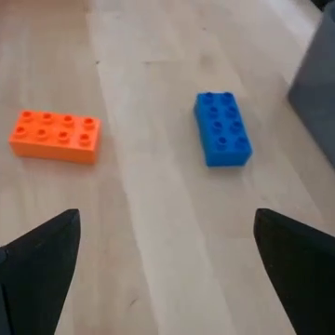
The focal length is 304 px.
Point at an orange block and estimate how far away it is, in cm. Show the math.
Position in the image: (54, 137)
Edge pixels: (12, 131), (100, 141)
Size in pixels = √((100 − 12)² + (141 − 131)²) = 89 px
Physical size ≈ 6.4 cm
Distance = focal length × physical size ÷ size in pixels = 304 × 6.4 ÷ 89 = 21.9 cm
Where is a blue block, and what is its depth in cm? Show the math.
Position in the image: (223, 128)
Edge pixels: (199, 134), (243, 124)
Size in pixels = √((243 − 199)² + (134 − 124)²) = 45 px
Physical size ≈ 3.5 cm
Distance = focal length × physical size ÷ size in pixels = 304 × 3.5 ÷ 45 = 23.6 cm
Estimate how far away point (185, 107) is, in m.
0.276
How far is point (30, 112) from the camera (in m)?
0.233
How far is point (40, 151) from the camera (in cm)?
22.7
